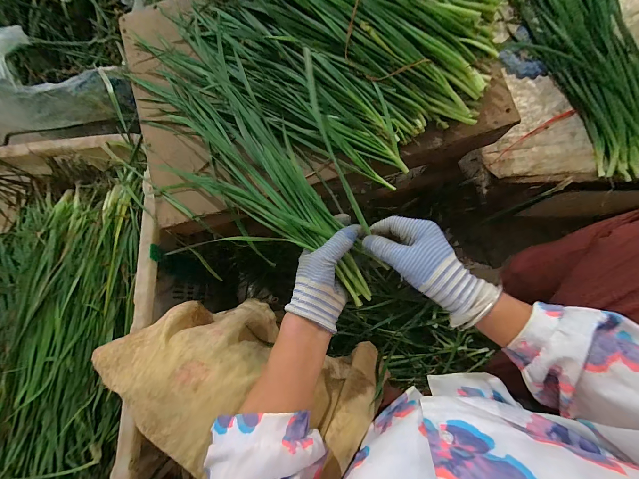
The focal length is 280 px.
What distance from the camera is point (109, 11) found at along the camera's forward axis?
59.8cm

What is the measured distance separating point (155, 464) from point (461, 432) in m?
0.481

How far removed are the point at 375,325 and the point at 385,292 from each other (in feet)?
0.249

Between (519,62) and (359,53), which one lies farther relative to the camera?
(519,62)

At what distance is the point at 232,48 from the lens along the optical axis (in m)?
0.448

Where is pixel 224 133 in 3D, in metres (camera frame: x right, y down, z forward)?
(-0.143, -0.159, 0.417)

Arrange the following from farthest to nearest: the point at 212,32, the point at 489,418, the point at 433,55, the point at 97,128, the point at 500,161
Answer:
the point at 97,128 → the point at 500,161 → the point at 212,32 → the point at 433,55 → the point at 489,418

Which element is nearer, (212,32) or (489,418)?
(489,418)

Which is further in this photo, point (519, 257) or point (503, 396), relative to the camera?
point (519, 257)

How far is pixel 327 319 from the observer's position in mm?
323

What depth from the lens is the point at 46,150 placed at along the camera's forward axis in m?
0.578

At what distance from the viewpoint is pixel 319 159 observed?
42.6 centimetres

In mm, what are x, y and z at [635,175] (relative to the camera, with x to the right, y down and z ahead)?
(547, -111, 482)

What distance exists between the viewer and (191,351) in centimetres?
33.6

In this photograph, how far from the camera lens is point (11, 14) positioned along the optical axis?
1.922 feet

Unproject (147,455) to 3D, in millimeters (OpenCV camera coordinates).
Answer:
(-266, 334, 430)

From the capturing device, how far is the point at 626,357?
24.3 cm

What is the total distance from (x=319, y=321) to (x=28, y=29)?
2.855ft

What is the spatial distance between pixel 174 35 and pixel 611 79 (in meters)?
0.764

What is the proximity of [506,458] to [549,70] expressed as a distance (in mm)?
654

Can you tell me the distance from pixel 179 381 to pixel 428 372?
1.760 feet

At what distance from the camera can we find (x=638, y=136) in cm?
47.4

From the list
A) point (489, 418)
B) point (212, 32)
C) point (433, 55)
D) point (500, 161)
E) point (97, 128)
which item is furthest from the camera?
point (97, 128)
